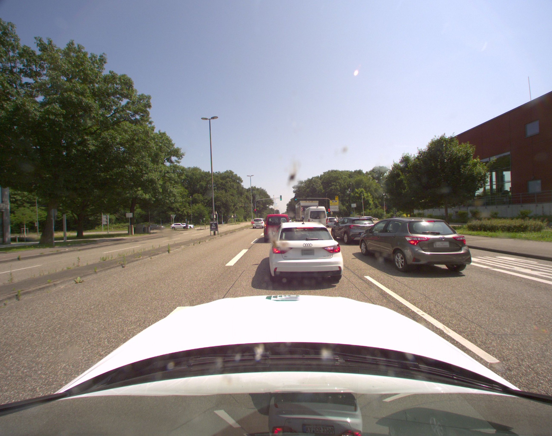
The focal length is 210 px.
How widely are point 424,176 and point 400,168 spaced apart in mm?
6458

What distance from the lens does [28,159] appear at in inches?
547

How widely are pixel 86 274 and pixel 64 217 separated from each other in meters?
21.4

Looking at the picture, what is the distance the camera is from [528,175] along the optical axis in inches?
836

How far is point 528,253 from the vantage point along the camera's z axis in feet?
25.3

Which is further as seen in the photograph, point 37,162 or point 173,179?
point 173,179

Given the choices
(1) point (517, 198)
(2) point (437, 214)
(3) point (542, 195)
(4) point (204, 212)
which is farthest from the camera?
(4) point (204, 212)

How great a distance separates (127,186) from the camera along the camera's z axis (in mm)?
19686

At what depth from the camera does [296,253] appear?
462cm

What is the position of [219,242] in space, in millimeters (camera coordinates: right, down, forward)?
(-3884, 1630, 13228)

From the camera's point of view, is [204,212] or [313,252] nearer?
[313,252]

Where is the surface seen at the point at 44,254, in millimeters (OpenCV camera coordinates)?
(-13694, 2184, 12025)

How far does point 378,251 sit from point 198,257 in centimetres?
680

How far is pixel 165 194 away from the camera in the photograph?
34693mm

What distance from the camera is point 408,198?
2279 centimetres

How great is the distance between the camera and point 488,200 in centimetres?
2731

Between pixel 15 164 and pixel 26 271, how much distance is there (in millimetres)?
12411

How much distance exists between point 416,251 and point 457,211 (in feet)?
102

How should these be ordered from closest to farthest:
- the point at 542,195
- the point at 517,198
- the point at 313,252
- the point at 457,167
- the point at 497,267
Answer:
the point at 313,252 → the point at 497,267 → the point at 457,167 → the point at 542,195 → the point at 517,198

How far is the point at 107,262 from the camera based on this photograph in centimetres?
692

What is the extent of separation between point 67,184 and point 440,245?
23639 millimetres

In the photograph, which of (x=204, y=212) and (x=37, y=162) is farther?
(x=204, y=212)

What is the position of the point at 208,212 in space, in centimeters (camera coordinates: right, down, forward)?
(-2685, -159, 7743)
